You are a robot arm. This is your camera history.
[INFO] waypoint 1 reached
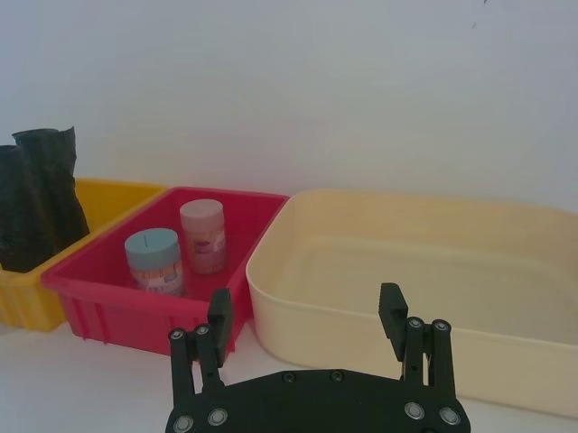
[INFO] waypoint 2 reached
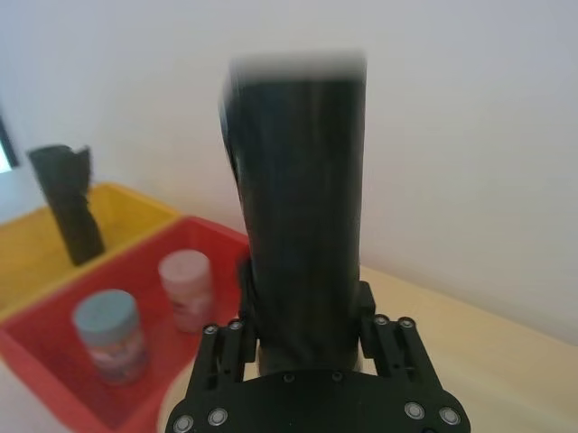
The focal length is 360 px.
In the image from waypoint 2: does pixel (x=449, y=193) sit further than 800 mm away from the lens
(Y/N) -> N.
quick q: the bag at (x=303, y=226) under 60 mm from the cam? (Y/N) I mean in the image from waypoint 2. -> N.
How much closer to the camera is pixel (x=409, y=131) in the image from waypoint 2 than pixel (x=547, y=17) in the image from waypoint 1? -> 54 mm.
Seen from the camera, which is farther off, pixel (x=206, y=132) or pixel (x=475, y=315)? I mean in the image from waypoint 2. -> Pixel (x=206, y=132).
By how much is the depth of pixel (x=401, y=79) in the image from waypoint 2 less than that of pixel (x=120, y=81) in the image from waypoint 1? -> 212 mm.
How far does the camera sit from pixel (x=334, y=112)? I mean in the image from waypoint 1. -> 484 mm.
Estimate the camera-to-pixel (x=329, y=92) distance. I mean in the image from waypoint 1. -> 476 mm.
